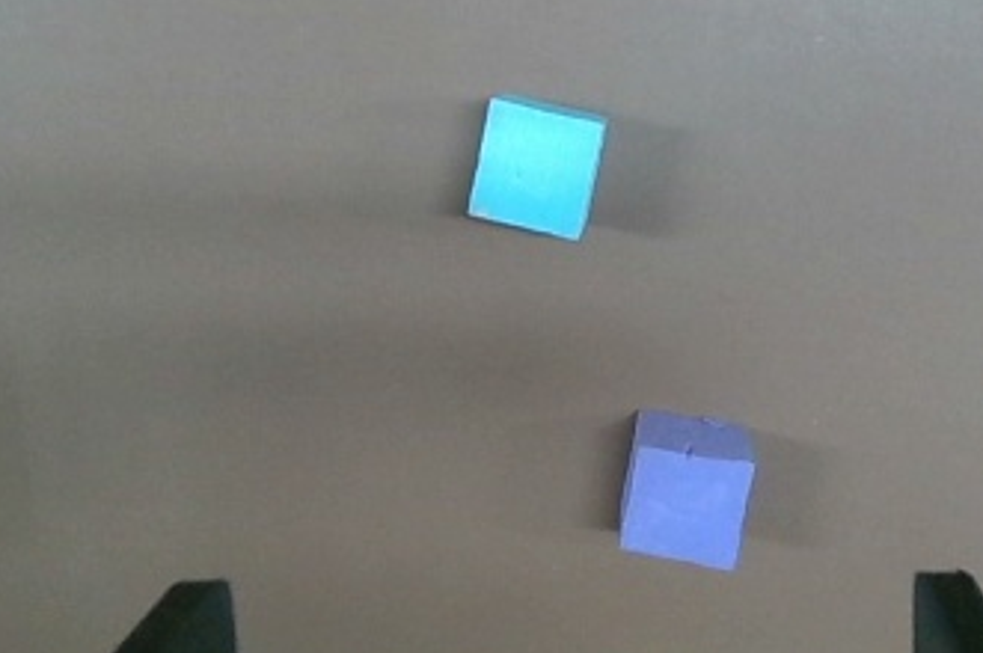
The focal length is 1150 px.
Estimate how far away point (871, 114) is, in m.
0.627
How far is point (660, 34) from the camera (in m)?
0.625
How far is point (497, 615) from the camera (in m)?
0.664
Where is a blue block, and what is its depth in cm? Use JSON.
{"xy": [690, 470], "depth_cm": 59.3}
